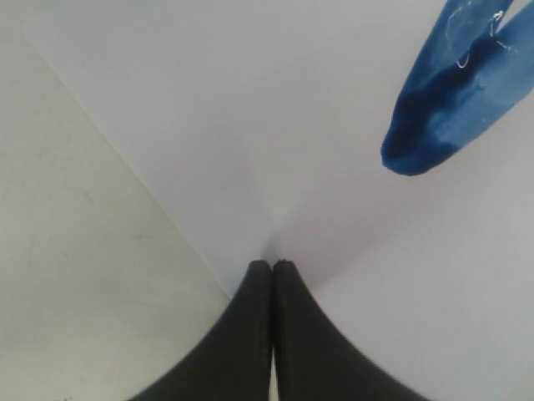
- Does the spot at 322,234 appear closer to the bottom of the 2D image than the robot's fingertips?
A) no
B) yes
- A
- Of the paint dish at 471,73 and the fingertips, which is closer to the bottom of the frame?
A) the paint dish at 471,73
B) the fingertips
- B
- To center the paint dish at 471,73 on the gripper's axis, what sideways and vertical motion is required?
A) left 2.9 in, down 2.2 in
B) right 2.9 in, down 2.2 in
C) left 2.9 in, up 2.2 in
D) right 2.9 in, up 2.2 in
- D
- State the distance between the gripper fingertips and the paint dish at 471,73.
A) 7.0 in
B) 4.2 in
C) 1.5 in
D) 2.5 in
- B
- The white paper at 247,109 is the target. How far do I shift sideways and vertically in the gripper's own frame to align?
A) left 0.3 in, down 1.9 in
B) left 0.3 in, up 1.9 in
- B
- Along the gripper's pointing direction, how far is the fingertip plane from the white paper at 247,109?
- 0.8 in
